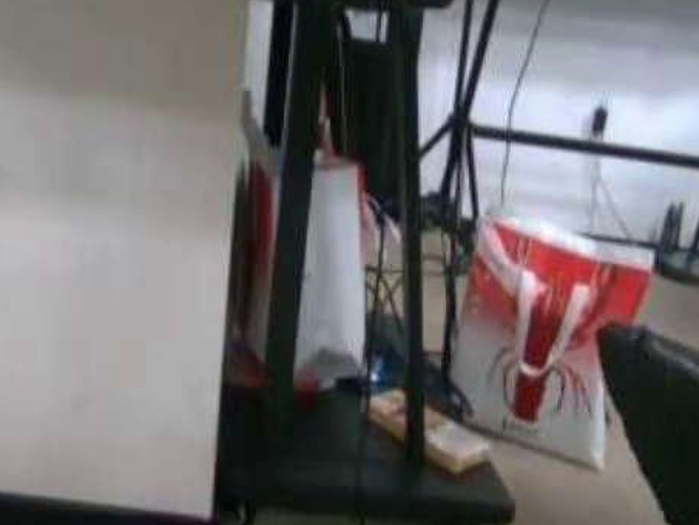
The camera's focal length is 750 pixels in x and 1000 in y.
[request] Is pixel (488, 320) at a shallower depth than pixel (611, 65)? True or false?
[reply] true
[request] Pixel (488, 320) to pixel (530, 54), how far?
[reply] 5.6 feet
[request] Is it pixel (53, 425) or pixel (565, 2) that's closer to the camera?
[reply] pixel (53, 425)
